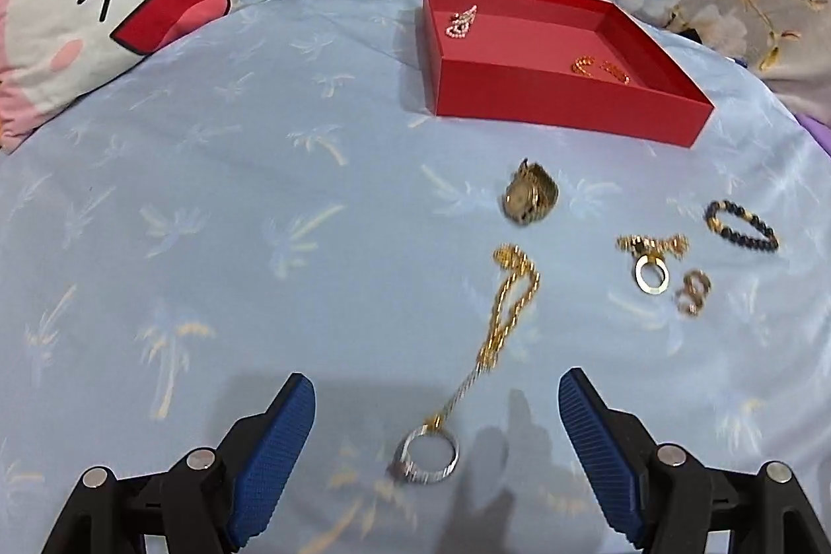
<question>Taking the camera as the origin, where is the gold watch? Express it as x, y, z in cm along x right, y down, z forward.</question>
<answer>(4.9, -3.5, 20.3)</answer>
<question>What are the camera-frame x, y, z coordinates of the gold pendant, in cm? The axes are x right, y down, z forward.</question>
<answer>(12.2, -0.3, 20.3)</answer>
